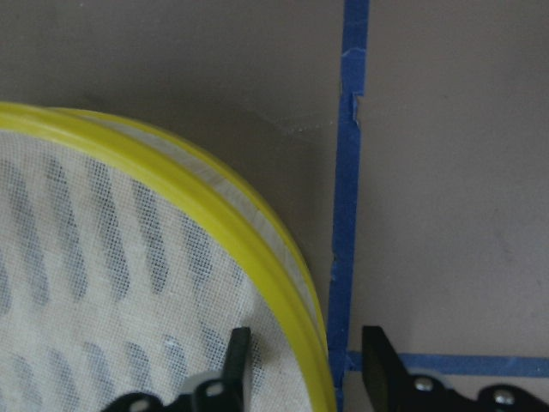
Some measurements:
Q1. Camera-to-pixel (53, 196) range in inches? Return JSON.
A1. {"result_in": 5.7}

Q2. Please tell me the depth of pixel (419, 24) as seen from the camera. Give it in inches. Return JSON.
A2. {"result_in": 6.3}

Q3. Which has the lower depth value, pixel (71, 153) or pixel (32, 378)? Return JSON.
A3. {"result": "pixel (71, 153)"}

